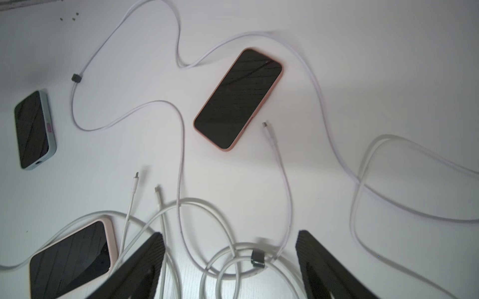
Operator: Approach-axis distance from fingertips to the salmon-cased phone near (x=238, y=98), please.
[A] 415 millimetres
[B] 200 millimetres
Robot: B
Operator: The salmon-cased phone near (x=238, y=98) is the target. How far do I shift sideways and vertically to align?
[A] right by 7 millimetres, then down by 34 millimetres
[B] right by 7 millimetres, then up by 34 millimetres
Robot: B
